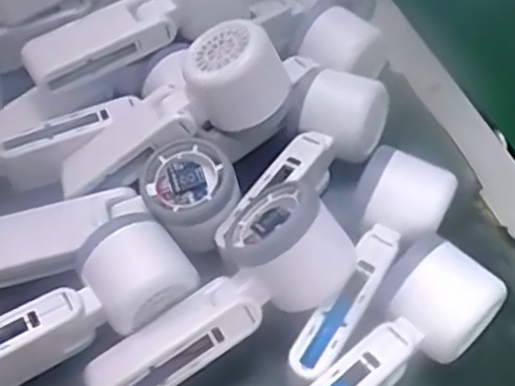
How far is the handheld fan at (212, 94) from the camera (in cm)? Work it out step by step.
Opposite edges: (62, 169), (290, 78)
True size ≈ 16.0 cm
Size in the image = √((290 − 62)² + (169 − 78)²) = 245 px
Focal length ≈ 690 px
Distance = focal length × true size ÷ size in the image = 690 × 16.0 ÷ 245 = 45.1 cm
